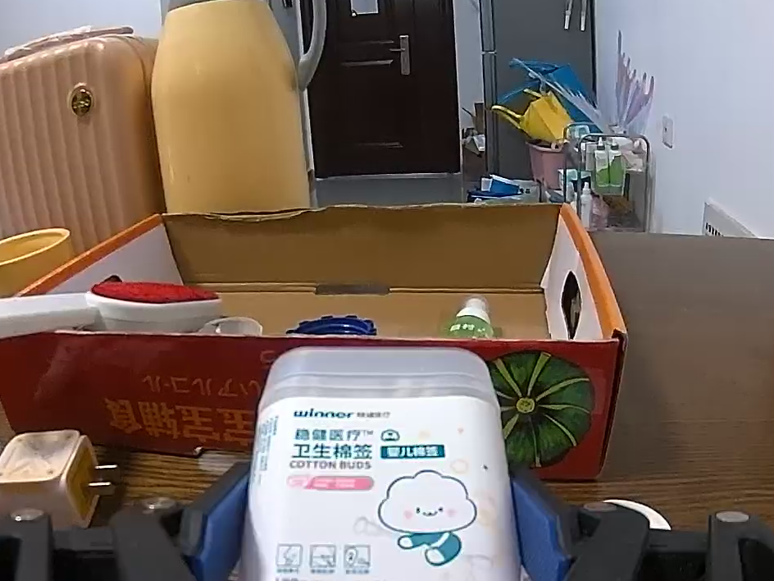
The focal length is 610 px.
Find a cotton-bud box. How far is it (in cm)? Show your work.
Position in the image: (379, 479)
Opposite edges: (248, 503), (511, 502)
Apparent size = √((511 - 248)² + (503 - 502)²) = 263 px
Real size ≈ 5.4 cm
Depth = focal length · real size / apparent size = 610 · 5.4 / 263 = 12.5 cm
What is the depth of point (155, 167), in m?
0.544
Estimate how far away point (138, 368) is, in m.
0.269
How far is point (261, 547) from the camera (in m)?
0.111
